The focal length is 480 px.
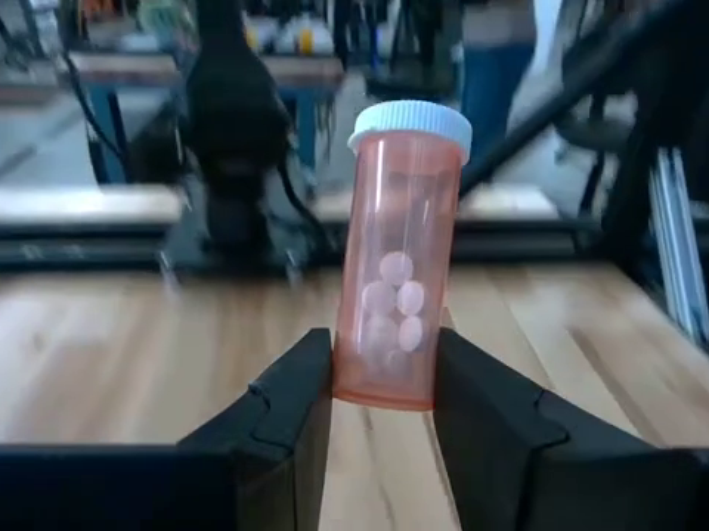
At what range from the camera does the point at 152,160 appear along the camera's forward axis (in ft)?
5.73

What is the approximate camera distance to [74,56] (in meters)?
1.29

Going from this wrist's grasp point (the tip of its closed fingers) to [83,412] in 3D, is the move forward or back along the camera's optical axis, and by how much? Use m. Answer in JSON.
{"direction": "forward", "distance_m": 0.182}

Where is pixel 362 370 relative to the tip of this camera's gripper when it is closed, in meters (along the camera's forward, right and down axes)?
(-0.010, -0.006, 0.002)

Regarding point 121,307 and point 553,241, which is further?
point 553,241

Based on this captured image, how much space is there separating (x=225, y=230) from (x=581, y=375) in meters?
0.30

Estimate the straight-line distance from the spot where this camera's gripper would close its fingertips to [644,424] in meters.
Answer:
0.27

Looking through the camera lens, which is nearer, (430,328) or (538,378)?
(430,328)

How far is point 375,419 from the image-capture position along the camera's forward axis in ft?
0.97

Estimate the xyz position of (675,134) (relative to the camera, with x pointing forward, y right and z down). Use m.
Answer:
(0.391, 0.261, -0.106)

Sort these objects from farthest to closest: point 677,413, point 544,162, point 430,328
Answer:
point 544,162 → point 677,413 → point 430,328

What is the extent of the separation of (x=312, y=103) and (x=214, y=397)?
1173mm

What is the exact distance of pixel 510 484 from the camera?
0.218ft

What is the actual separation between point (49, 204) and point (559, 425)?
584 millimetres

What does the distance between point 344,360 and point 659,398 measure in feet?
1.01

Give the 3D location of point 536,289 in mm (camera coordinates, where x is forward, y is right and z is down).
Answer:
(425, 161, 21)

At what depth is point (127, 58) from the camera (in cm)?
130.8

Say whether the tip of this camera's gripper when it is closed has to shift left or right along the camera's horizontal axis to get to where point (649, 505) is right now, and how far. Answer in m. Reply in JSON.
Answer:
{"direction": "right", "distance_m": 0.018}

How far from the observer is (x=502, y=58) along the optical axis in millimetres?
1461

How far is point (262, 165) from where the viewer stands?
400 millimetres

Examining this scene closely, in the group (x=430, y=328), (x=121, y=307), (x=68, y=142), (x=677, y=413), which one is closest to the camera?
(x=430, y=328)

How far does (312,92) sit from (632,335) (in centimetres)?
115.1

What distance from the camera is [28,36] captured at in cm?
448.5

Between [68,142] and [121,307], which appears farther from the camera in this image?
[68,142]

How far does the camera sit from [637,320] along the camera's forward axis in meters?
0.39

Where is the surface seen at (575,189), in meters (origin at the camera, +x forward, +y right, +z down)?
(2.379, 1.089, -0.376)
